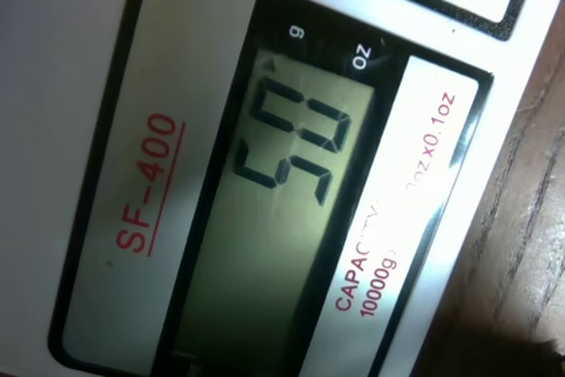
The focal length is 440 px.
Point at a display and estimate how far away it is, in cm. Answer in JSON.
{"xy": [303, 107], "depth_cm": 7.0}
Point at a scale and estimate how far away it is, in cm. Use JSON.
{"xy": [203, 159], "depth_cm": 7.0}
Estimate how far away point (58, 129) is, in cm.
6.7
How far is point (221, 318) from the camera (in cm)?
7.6
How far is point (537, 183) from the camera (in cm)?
8.8
